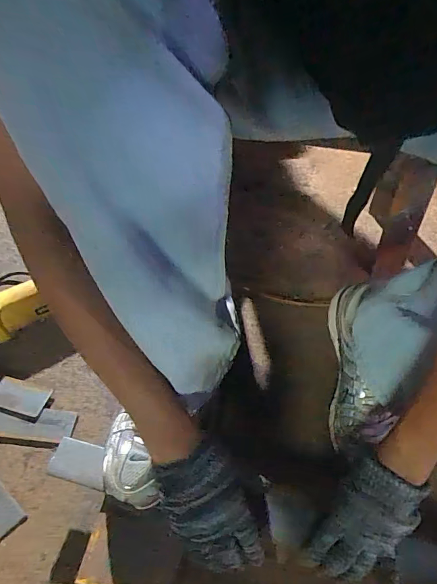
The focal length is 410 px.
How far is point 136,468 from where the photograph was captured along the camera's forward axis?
411 mm

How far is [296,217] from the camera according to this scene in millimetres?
858

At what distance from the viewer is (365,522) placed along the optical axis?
0.36m

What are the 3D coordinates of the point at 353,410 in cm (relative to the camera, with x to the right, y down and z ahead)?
(16.7, 14.8, 48.6)

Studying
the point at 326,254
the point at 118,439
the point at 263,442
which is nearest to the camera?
the point at 118,439

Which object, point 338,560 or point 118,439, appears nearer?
point 338,560

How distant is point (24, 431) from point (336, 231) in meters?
0.66

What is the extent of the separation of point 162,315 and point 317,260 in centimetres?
52.6

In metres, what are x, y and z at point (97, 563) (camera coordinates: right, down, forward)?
(-0.130, 0.290, 0.398)

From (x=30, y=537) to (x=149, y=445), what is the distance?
240 millimetres

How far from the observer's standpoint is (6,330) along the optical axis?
0.63 m

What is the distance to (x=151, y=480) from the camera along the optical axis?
0.41m

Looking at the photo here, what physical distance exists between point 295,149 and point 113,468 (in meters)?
0.79

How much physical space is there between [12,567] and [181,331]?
361mm

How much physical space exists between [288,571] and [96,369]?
12.70 inches

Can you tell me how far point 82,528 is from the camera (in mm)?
465

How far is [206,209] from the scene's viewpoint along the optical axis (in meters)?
0.30

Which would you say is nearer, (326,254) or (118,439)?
(118,439)

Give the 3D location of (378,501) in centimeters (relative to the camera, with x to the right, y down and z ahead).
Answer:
(15.5, 20.3, 36.7)

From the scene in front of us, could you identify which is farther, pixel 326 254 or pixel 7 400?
pixel 326 254

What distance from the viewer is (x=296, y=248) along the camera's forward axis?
2.604ft

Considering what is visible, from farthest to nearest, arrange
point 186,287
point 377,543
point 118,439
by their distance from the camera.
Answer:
point 118,439 > point 377,543 > point 186,287

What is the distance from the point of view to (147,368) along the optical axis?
0.37m
